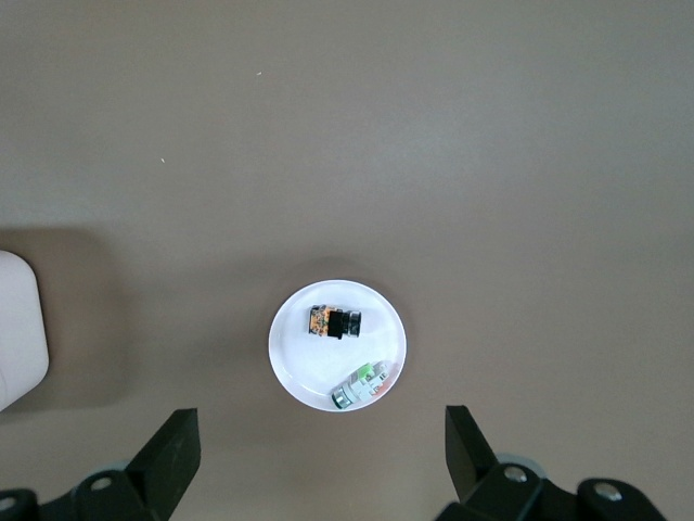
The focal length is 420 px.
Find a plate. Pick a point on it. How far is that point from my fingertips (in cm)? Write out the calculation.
Where the fingertips would meet: at (321, 415), depth ≈ 16.4 cm
Plate: at (311, 364), depth ≈ 58.1 cm
Forward = object depth - fingertip depth = 58.1 - 16.4 = 41.7 cm
Right of the fingertips ≈ -4.1 cm
Down from the fingertips ≈ 8.1 cm
Straight-line distance = √(forward² + right² + down²) = √(41.7² + (-4.1)² + 8.1²) = 42.7 cm
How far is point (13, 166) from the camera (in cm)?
54.5
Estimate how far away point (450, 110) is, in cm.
53.0
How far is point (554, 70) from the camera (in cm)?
52.2
